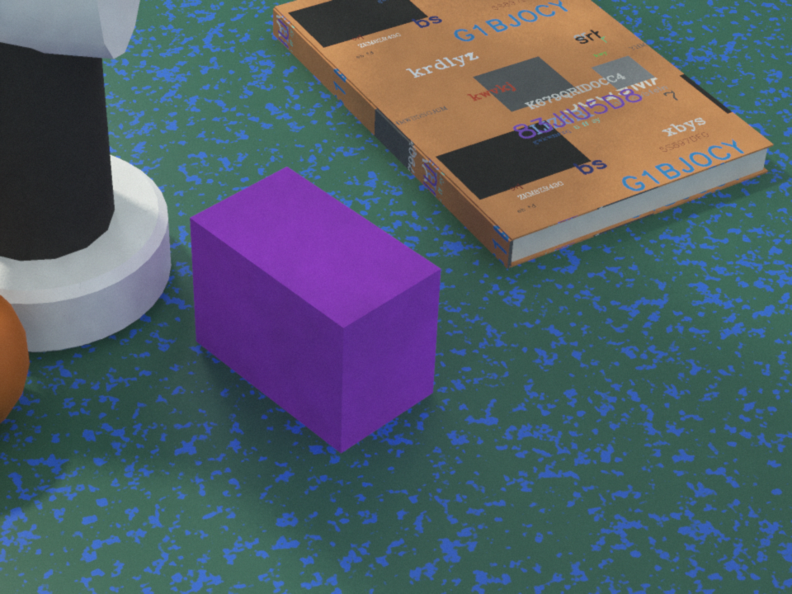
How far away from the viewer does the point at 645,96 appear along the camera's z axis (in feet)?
3.004

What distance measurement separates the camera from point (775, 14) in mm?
1014

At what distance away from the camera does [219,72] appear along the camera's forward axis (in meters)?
0.951

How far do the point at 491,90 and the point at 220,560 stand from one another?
32.5 cm

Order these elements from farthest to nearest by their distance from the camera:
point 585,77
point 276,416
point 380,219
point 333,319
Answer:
point 585,77 > point 380,219 > point 276,416 > point 333,319

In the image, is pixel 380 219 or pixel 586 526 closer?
pixel 586 526

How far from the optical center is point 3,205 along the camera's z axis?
0.754 m

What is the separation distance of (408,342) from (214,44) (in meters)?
0.301

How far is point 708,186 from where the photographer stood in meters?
0.882

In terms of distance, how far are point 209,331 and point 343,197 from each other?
0.127m

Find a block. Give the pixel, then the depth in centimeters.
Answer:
(315, 306), 70.4 centimeters

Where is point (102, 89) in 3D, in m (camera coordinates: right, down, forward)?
(-0.123, -0.087, 0.756)

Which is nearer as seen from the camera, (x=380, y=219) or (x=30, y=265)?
(x=30, y=265)

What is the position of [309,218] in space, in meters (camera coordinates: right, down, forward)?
(-0.036, -0.033, 0.746)

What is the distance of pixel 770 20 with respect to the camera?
3.311 feet

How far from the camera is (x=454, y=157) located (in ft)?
2.855

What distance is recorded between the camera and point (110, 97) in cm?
92.9

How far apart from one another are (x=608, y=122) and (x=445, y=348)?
174 millimetres
